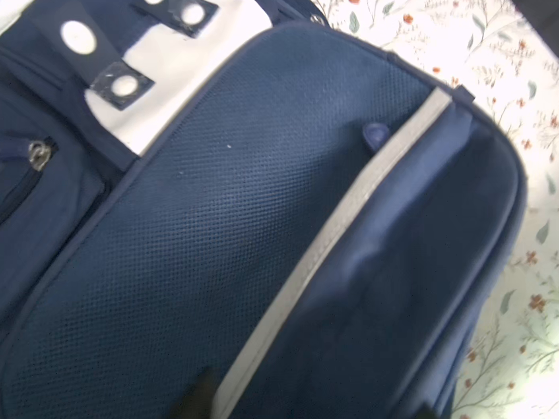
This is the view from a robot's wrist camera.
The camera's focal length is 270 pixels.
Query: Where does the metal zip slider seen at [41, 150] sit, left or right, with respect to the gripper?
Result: Left.
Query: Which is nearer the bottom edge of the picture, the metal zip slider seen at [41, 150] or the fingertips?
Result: The fingertips are closer to the bottom edge than the metal zip slider seen at [41, 150].
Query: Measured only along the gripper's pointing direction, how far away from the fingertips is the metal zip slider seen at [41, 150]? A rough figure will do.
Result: Roughly 8 cm ahead of the tips.
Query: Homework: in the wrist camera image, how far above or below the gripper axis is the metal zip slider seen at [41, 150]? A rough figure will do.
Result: Nudge it 6 cm up.
